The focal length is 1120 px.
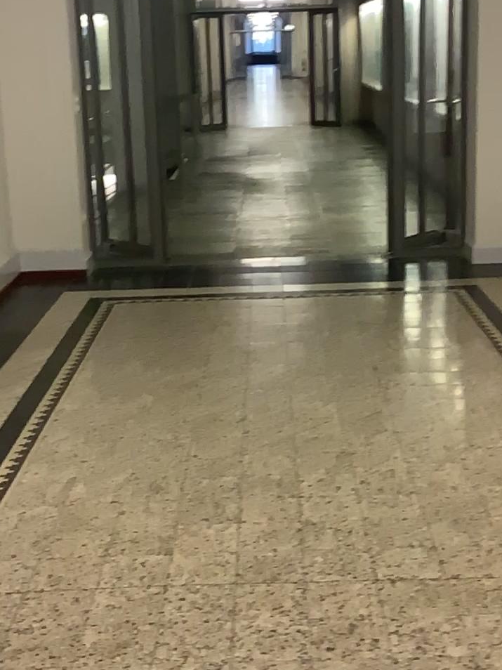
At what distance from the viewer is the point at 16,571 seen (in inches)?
132

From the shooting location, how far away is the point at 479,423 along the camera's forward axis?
173 inches

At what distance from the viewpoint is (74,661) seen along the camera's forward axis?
9.35 feet

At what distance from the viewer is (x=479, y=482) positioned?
3.86 metres

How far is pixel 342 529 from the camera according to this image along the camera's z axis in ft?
11.7

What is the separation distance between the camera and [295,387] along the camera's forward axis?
493 cm

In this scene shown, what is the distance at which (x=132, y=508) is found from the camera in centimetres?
377

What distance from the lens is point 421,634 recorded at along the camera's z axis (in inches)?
115

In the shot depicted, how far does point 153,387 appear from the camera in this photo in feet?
16.4
